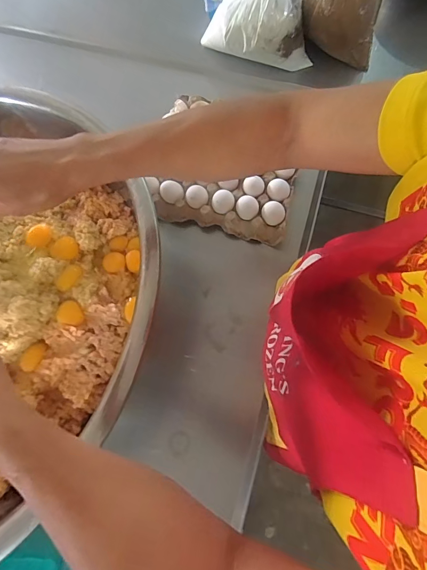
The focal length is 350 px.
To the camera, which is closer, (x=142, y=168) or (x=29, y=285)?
(x=142, y=168)

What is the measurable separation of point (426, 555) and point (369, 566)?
0.040 meters

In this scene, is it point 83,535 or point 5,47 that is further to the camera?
point 5,47

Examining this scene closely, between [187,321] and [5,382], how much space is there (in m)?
0.326

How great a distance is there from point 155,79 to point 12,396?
28.47 inches

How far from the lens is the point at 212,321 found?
627 millimetres

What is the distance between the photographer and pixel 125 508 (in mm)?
314

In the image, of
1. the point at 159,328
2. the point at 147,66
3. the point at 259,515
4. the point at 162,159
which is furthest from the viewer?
the point at 259,515

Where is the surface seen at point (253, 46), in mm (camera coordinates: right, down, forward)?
(88, -533, 661)

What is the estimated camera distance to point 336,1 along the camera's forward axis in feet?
1.947

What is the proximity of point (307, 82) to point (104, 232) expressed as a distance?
0.563 meters

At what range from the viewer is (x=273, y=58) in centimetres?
68.6

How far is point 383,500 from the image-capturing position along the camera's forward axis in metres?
0.226

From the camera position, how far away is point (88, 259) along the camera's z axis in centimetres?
56.0

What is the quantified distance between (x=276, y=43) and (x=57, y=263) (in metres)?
0.623

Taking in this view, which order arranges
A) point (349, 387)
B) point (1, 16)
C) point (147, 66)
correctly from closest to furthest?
1. point (349, 387)
2. point (147, 66)
3. point (1, 16)

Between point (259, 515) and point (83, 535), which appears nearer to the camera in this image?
point (83, 535)

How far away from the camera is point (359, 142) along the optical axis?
268 mm

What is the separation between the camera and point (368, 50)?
66.7 centimetres

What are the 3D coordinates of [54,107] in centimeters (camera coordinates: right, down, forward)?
(-26.4, -29.7, 52.9)

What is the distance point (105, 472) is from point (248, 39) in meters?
0.768

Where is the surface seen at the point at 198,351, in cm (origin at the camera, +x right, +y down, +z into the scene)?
(-2.3, 9.6, 62.6)

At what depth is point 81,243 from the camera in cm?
55.2
